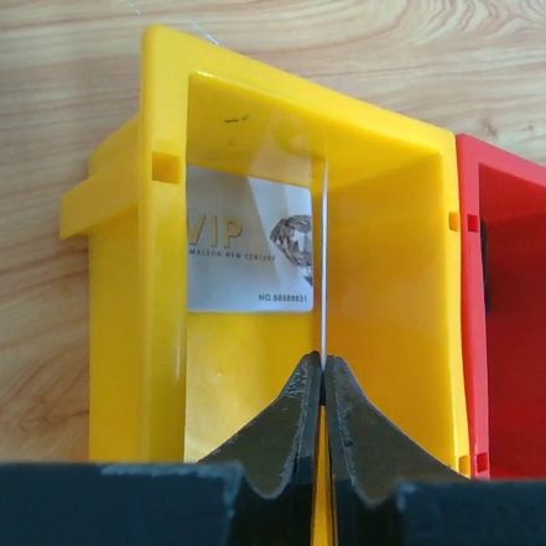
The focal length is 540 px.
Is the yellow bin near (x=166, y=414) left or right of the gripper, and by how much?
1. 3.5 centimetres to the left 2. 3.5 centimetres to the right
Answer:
1.
